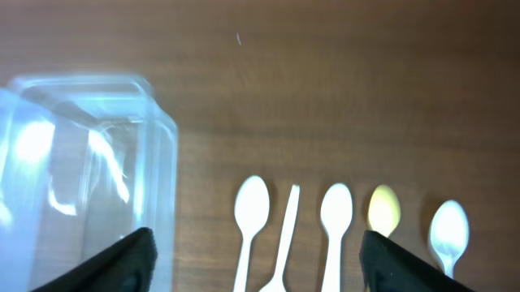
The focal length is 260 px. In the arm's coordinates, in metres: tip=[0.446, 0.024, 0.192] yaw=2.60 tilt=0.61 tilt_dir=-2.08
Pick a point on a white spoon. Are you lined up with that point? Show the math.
White spoon: pixel (252, 203)
Spot straight below the gripper: (262, 209)
Gap right in the image ≈ -0.012 m
Gap up in the image ≈ 0.006 m
Image right, in the arm's axes = (cos(yaw), sin(yaw)) = (cos(2.60), sin(2.60)) = (-0.857, 0.516)
Image up, in the arm's axes = (-sin(yaw), cos(yaw)) = (-0.516, -0.857)
Move = gap right · image right + gap up · image up = -0.012 · (-0.857, 0.516) + 0.006 · (-0.516, -0.857) = (0.007, -0.011) m
New position = tip + move = (0.446, 0.024) + (0.007, -0.011) = (0.453, 0.013) m
Distance to move = √(0.007² + (-0.011)²) = 0.013 m
Lined up (within 0.02 m)? 0.013 < 0.02, so yes
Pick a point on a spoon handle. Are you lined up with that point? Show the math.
Spoon handle: pixel (240, 279)
Spot straight below the gripper: (262, 209)
Gap right in the image ≈ -0.024 m
Gap up in the image ≈ -0.075 m
Image right, in the arm's axes = (cos(yaw), sin(yaw)) = (cos(2.60), sin(2.60)) = (-0.857, 0.516)
Image up, in the arm's axes = (-sin(yaw), cos(yaw)) = (-0.516, -0.857)
Move = gap right · image right + gap up · image up = -0.024 · (-0.857, 0.516) + (-0.075) · (-0.516, -0.857) = (0.059, 0.052) m
New position = tip + move = (0.446, 0.024) + (0.059, 0.052) = (0.505, 0.076) m
Distance to move = √(0.059² + 0.052²) = 0.079 m
Lined up (within 0.02 m)? 0.079 ≥ 0.02, so no
